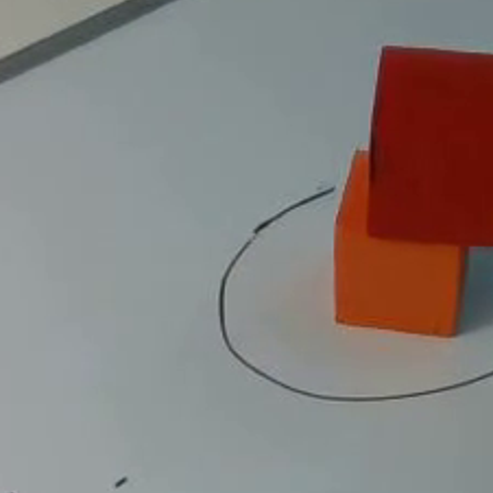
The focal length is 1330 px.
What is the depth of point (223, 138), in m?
0.62
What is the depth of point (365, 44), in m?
0.67
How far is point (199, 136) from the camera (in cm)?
62.1
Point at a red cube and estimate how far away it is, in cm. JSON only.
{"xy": [441, 140], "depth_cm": 46.7}
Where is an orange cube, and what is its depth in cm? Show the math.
Pixel: (395, 278)
Opposite edges: (335, 237), (466, 250)
Size in the image = √((466 − 335)² + (250 − 237)²) = 132 px
Real size ≈ 4.9 cm
Depth = focal length × real size ÷ size in the image = 1330 × 4.9 ÷ 132 = 49.4 cm
